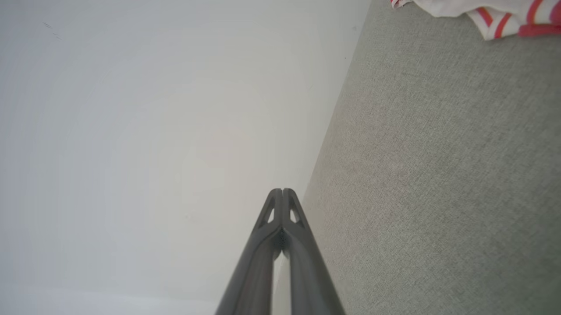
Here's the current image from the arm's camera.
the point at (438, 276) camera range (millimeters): 141
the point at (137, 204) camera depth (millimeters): 591
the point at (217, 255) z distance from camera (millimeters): 752
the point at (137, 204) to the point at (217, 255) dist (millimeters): 319
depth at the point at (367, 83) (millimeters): 269
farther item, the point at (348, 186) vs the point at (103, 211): point at (103, 211)
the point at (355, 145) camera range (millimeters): 269
